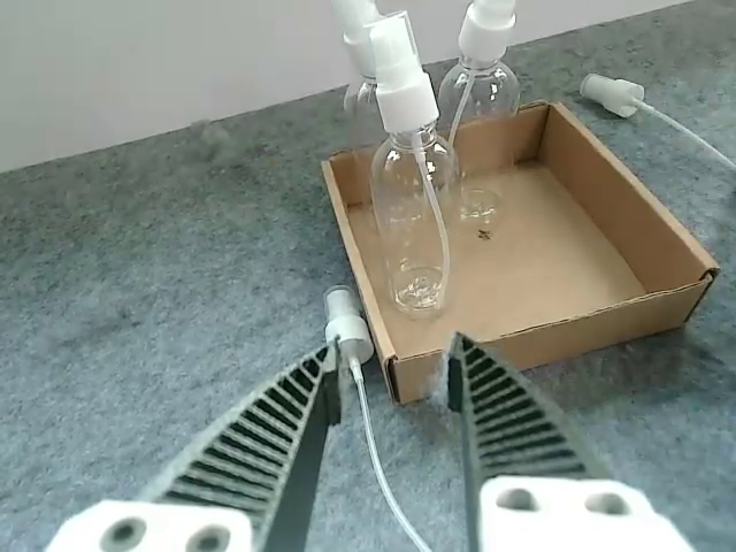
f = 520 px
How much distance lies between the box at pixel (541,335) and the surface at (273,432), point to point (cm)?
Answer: about 15.6cm
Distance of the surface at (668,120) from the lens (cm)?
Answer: about 35.7cm
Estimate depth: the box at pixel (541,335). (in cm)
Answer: about 22.3cm
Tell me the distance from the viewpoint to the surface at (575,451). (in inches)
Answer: about 3.7in
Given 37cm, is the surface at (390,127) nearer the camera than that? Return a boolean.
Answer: true
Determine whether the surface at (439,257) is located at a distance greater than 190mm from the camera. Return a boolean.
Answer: true
